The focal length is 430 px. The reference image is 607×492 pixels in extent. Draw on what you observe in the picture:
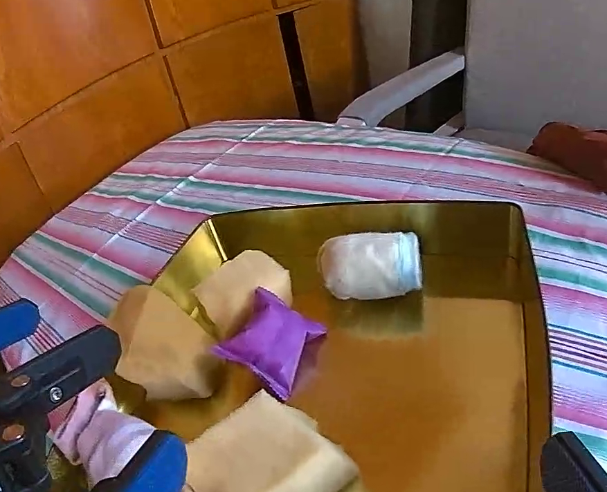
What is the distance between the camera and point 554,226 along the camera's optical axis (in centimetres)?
33.4

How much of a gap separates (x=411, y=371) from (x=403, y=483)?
0.077 meters

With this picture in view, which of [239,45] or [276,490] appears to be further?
[239,45]

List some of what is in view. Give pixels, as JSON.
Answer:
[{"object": "gold tray", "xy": [531, 309]}]

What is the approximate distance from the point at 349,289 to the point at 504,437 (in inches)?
5.79

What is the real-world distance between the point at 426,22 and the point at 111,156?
85.4cm

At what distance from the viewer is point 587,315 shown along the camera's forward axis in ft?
0.821

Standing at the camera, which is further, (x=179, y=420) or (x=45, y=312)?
(x=45, y=312)

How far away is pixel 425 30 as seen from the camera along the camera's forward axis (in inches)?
40.48

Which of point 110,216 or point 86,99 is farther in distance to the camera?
point 86,99

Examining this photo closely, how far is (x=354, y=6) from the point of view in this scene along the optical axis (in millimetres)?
1313

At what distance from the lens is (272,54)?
113.5 cm

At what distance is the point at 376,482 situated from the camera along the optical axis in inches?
8.05

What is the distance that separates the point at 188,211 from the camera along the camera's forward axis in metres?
0.524

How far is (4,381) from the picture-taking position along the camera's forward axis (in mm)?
104

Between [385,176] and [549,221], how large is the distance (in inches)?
7.49

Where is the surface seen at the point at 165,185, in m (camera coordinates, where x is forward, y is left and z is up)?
(0.615, 0.207, 0.094)

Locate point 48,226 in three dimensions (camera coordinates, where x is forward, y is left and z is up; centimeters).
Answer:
(66.0, 45.5, 5.1)
